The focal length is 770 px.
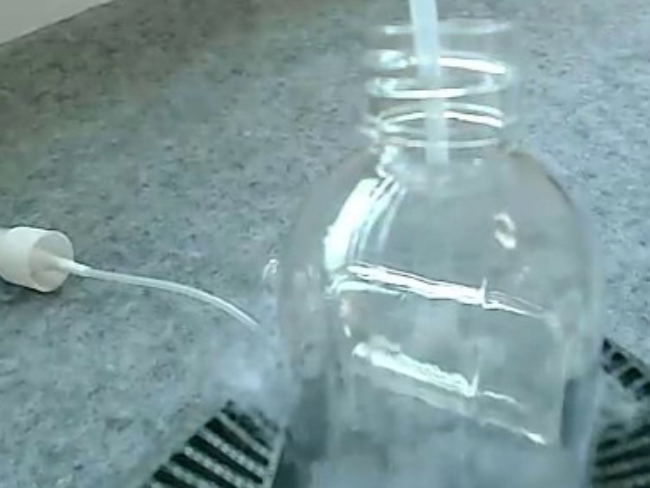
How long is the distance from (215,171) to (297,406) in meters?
0.245

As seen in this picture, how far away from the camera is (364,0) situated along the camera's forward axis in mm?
481

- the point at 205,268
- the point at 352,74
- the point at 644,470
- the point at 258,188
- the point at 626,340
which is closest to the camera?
the point at 644,470

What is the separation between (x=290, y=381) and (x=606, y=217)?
0.729 feet

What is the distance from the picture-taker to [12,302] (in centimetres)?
29.3

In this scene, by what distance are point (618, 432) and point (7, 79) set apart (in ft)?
1.324

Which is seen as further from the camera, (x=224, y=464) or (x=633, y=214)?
(x=633, y=214)

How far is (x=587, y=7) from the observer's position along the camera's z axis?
0.451 metres

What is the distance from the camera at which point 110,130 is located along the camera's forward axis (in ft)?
1.252

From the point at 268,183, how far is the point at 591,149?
0.474ft

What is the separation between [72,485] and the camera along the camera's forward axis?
0.230 m

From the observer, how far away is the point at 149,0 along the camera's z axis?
49.4 centimetres

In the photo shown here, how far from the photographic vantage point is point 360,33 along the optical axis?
446mm

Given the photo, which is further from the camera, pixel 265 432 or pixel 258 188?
pixel 258 188

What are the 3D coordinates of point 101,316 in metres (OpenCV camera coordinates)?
(-0.080, 0.026, 0.283)

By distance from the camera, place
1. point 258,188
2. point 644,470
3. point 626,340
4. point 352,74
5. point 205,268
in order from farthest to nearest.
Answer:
1. point 352,74
2. point 258,188
3. point 205,268
4. point 626,340
5. point 644,470

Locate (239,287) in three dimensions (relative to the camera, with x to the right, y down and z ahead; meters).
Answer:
(-0.032, 0.016, 0.288)

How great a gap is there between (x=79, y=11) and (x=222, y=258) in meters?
0.265

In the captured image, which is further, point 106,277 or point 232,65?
point 232,65

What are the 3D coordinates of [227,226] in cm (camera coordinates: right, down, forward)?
(-4.0, -0.7, 31.7)

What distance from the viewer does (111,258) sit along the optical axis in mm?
307

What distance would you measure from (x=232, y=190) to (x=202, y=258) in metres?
0.045

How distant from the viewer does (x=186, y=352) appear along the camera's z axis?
0.872ft
